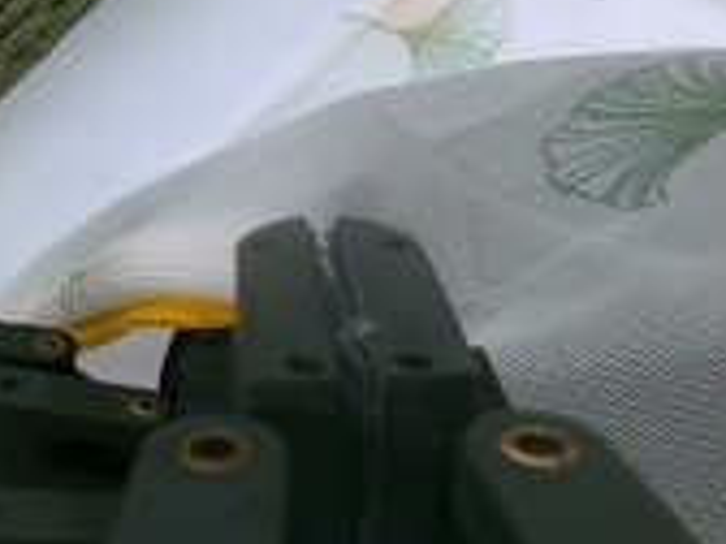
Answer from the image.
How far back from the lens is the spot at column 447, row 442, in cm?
~8.4 cm.
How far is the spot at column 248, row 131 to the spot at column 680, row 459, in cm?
~21.2 cm.
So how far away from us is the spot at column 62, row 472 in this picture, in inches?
~5.9 in.
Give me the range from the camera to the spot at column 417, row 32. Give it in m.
~0.320 m.
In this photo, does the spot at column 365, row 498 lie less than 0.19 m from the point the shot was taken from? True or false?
True.
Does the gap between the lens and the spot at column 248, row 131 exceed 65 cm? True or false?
False.
